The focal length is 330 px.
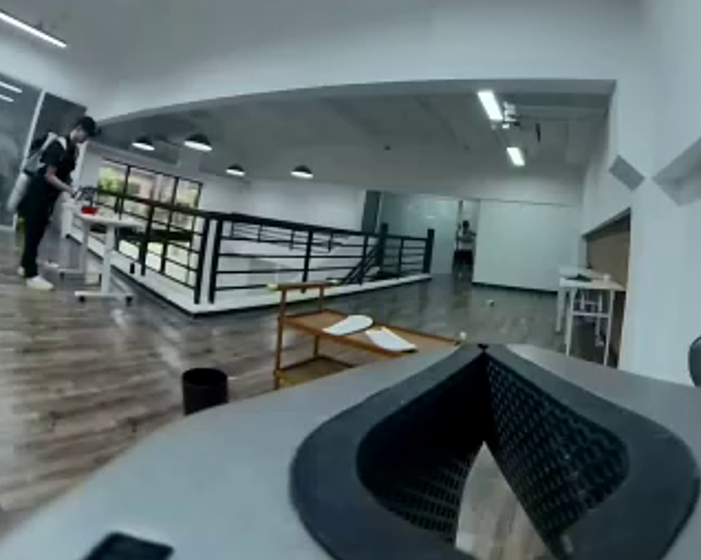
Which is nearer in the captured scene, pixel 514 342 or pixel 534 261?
pixel 514 342

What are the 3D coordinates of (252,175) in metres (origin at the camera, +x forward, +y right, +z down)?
(6.898, -2.066, -2.014)

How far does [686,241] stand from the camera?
107.4 cm

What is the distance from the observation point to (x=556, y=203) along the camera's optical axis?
5.564 meters

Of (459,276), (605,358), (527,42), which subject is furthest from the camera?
(459,276)

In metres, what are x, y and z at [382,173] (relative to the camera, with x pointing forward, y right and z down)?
(6.683, 0.576, -2.152)

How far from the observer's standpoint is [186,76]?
3757 mm

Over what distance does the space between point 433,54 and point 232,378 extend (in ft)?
8.428

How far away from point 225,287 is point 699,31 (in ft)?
14.208

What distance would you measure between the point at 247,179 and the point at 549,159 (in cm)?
621.4

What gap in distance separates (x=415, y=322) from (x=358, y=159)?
4.041 meters

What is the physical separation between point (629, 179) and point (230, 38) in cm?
418.0

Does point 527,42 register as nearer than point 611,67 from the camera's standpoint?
No

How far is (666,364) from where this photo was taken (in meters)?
1.240

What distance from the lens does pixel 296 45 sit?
2705 millimetres

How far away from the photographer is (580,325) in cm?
395.8

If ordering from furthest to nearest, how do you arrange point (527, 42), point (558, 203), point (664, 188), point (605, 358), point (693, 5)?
point (558, 203)
point (605, 358)
point (527, 42)
point (664, 188)
point (693, 5)

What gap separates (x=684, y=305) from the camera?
1112 mm

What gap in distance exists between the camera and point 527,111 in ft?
10.856

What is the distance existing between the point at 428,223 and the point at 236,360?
4982mm

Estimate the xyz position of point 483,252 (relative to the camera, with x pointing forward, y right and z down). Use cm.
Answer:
(665.7, 273.0, -50.1)

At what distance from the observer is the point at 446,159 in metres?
6.273

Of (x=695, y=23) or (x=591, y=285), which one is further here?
(x=591, y=285)
